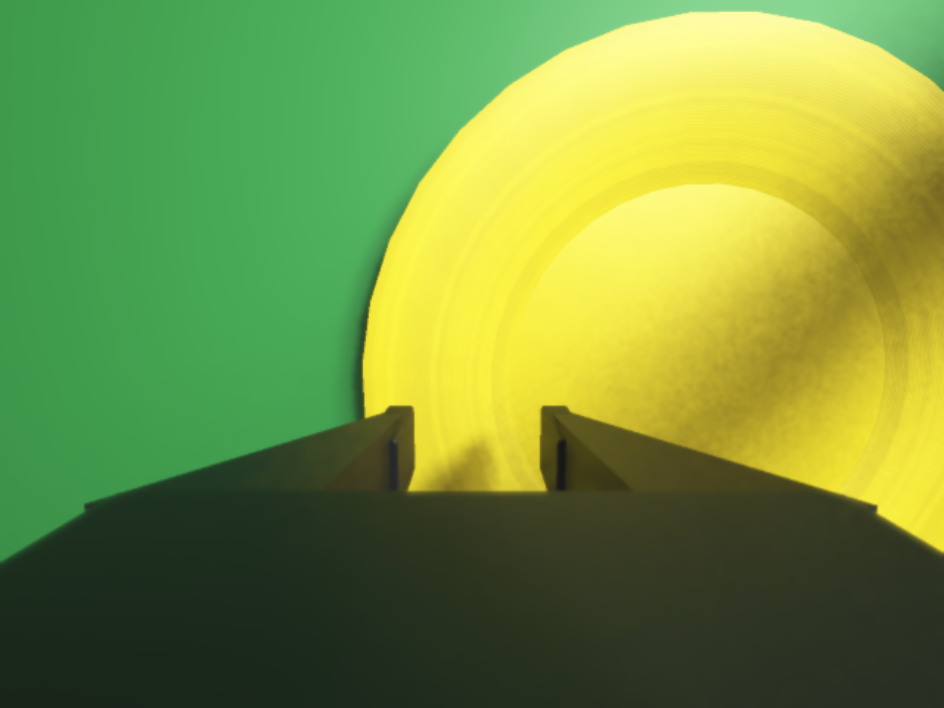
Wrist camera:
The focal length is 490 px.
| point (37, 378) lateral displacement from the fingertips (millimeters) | 175 to the left |
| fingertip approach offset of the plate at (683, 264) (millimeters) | 56 |
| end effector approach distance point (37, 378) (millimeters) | 47 |
